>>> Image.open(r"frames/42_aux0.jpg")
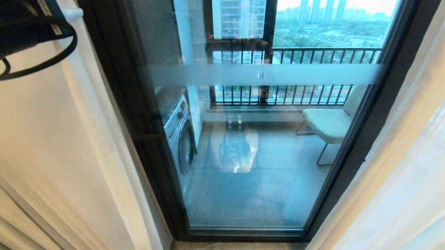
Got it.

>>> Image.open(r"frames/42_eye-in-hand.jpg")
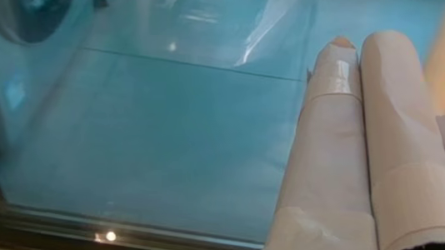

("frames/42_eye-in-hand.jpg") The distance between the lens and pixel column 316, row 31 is 70.8 centimetres.
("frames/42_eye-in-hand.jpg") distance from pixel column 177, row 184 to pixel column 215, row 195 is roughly 7.6 centimetres
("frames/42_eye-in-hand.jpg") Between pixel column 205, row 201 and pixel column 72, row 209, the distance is 30.3 centimetres.
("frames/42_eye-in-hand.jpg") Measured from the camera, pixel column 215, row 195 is 106.0 centimetres away.
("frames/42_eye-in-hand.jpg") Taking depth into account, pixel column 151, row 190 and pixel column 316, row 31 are 52.9 centimetres apart.
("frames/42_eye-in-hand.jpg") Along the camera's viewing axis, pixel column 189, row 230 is 116.8 centimetres out.
